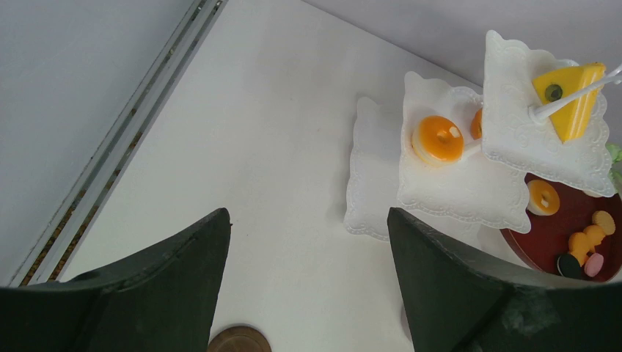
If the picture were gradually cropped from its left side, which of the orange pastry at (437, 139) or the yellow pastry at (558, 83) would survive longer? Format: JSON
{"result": "the yellow pastry"}
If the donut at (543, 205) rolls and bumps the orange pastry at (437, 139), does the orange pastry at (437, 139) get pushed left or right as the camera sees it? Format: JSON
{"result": "left"}
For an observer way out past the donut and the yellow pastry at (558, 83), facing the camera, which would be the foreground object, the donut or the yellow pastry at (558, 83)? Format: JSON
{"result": "the donut"}
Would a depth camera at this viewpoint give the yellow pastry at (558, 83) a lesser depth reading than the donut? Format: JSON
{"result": "yes"}
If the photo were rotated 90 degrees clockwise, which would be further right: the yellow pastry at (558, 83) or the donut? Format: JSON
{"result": "the yellow pastry"}
